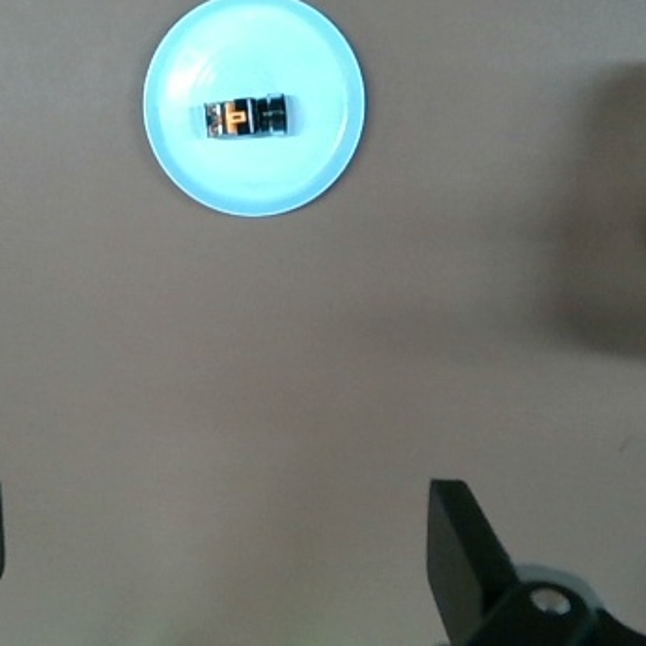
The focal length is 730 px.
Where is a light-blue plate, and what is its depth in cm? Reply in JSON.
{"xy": [249, 42], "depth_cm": 60.7}
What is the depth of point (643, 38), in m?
0.602
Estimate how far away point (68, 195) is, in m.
0.641
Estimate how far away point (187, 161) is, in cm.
62.5
